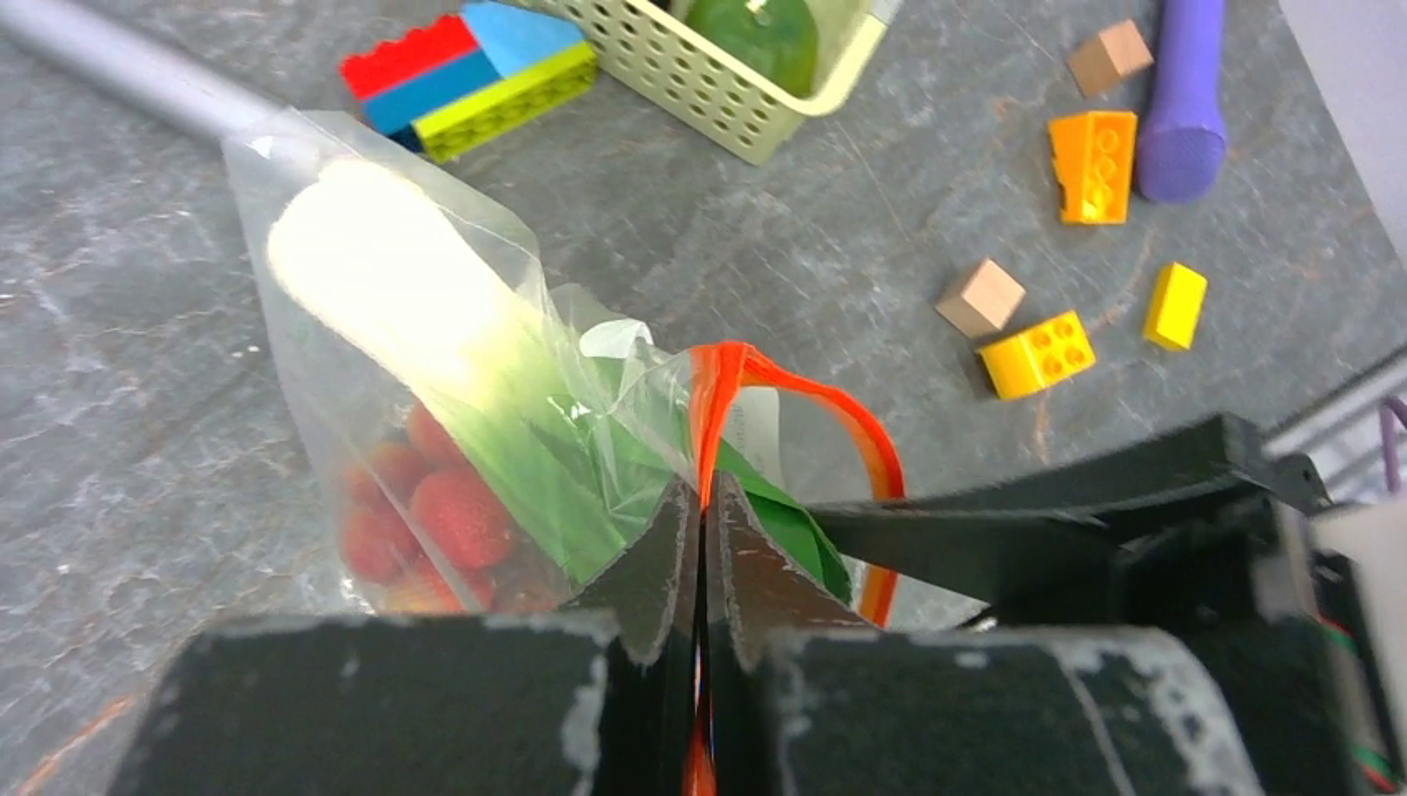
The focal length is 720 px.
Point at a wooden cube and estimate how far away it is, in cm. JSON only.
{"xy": [979, 302], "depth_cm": 39.7}
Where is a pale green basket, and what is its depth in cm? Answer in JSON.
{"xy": [661, 58], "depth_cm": 34.9}
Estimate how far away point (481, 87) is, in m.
0.345
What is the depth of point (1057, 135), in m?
0.447
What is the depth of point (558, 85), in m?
0.368
